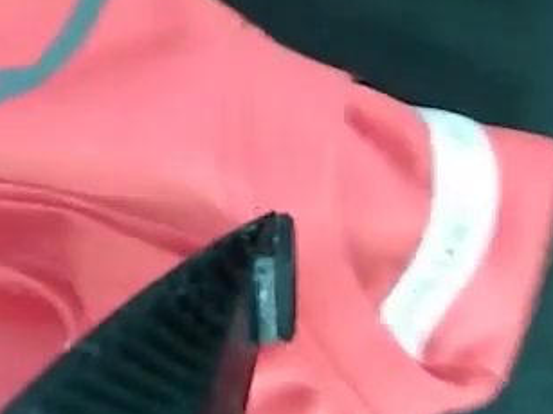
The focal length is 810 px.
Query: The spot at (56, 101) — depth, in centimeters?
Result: ~13.9 cm.
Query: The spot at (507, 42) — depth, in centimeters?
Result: ~14.8 cm.
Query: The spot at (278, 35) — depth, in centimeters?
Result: ~15.0 cm.
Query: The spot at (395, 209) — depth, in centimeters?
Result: ~14.2 cm.
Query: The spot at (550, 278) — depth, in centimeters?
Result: ~16.8 cm.
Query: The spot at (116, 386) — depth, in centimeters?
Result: ~9.6 cm.
